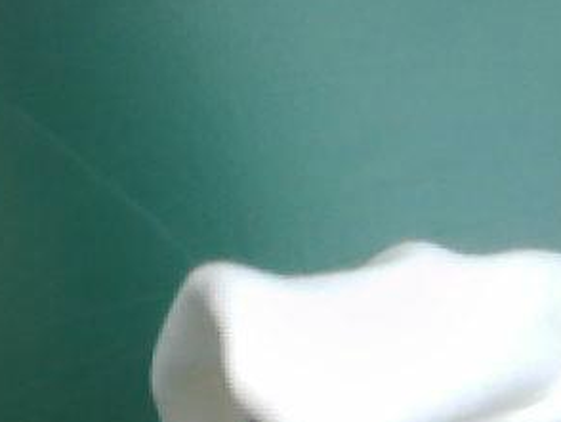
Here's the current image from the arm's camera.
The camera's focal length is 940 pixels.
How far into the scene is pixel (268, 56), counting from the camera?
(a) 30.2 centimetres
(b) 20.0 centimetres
a
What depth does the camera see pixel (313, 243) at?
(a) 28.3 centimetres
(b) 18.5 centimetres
a
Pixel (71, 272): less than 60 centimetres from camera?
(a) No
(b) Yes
b
